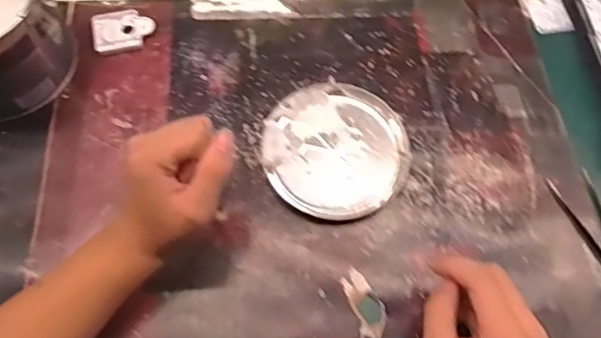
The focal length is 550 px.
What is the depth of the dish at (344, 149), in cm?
49.5
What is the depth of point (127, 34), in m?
0.533
